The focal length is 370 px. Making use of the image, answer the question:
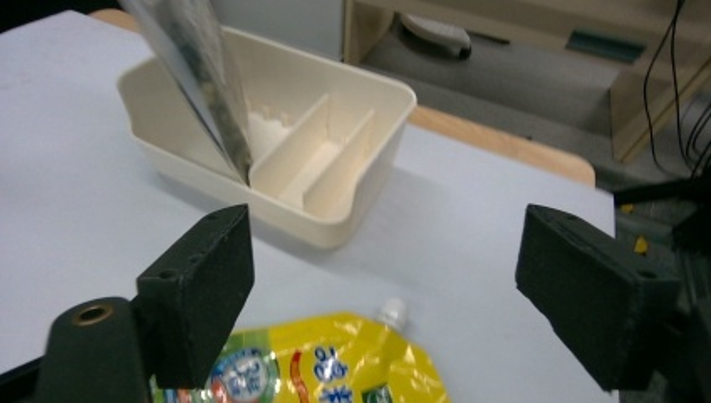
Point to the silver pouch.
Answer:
(193, 68)

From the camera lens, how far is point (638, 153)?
50.71 inches

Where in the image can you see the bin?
(336, 209)

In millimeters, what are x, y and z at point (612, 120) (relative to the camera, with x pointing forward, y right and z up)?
(1486, 1061, 333)

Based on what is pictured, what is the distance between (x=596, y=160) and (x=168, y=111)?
1463 millimetres

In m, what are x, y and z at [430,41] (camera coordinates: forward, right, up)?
(1.869, 0.387, 0.823)

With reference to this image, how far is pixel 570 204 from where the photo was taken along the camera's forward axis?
367 millimetres

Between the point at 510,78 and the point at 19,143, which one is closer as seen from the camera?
the point at 19,143

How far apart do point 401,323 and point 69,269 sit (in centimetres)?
26.0

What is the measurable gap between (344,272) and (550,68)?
191.0 cm

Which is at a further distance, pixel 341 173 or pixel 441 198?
pixel 441 198

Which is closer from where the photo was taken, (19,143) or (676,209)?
(19,143)

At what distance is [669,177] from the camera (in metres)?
1.294

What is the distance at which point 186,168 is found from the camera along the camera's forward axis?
0.309 m

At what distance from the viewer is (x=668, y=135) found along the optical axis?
4.686 feet

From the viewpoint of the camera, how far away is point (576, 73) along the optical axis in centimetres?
176.3

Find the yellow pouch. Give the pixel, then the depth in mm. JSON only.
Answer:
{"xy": [336, 360], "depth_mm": 241}

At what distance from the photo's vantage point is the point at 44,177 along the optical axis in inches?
13.50

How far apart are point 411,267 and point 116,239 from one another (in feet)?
0.816

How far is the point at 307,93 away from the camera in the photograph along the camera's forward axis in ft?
1.218
